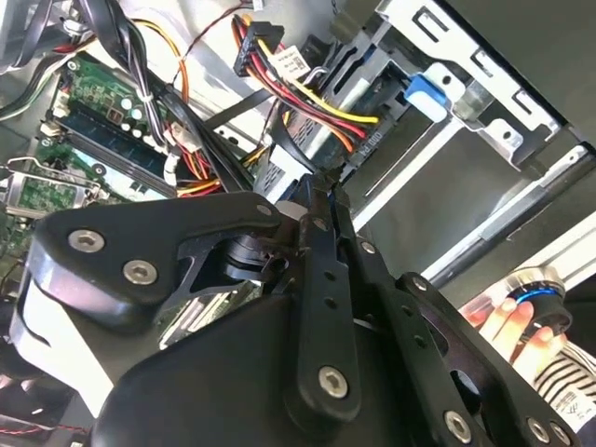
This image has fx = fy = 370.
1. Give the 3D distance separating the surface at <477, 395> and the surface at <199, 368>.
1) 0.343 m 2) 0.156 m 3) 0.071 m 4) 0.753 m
3) 0.071 m
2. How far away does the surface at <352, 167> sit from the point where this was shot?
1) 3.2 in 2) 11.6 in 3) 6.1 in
3) 6.1 in
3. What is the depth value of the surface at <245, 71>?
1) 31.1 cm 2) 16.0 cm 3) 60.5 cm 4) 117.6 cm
2) 16.0 cm
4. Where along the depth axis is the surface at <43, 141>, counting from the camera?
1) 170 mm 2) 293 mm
2) 293 mm
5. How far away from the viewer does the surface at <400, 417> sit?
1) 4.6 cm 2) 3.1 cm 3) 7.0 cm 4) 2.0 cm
3) 7.0 cm
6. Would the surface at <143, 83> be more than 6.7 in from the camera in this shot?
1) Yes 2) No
1) Yes
